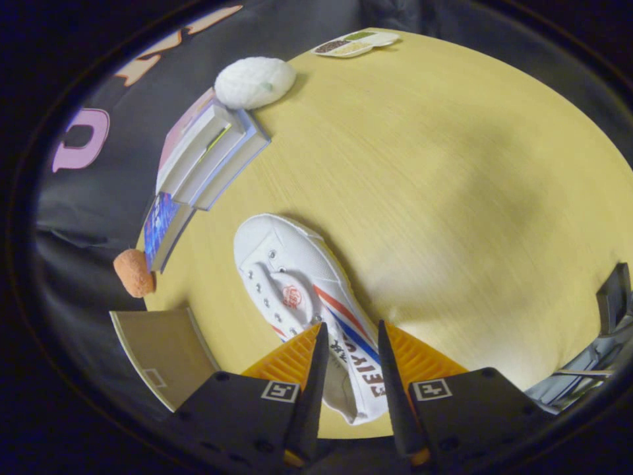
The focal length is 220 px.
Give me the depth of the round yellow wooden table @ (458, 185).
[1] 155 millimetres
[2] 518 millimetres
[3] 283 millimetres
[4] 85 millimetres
1
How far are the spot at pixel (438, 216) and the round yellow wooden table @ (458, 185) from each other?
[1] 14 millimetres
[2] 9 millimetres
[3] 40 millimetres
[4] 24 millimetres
3
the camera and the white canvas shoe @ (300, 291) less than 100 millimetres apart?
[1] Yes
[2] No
2
